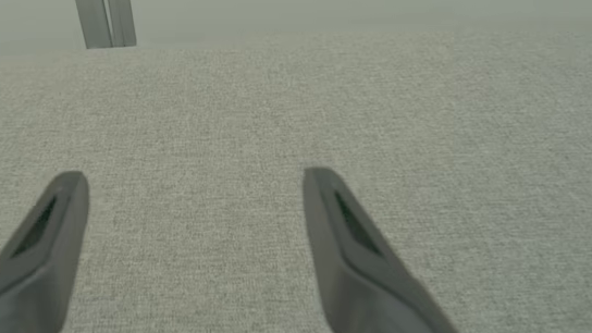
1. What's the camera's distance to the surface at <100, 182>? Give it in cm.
27.3 cm.
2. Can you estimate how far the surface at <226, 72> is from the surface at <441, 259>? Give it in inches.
8.1 in.
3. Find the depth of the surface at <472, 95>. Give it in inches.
14.4 in.
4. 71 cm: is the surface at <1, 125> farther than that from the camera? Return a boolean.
False
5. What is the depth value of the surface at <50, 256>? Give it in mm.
79 mm.
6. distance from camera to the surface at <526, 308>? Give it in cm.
23.5 cm.
